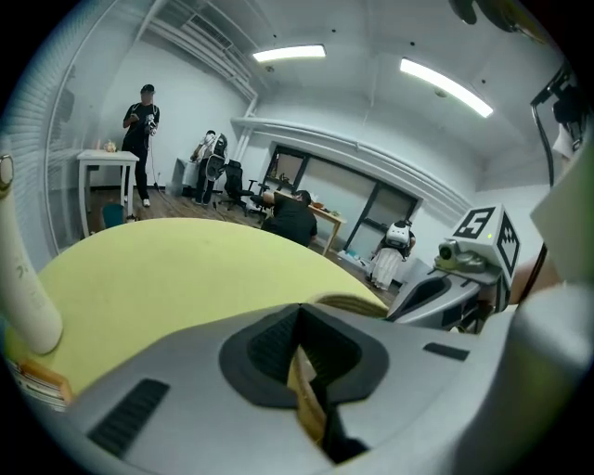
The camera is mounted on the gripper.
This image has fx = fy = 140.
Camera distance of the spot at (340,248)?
2.89 m, roughly.
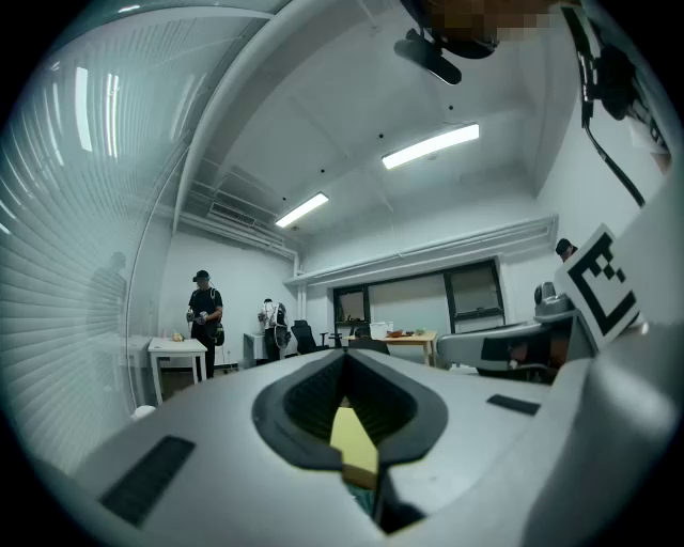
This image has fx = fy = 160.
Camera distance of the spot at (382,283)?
3.30 m, roughly.
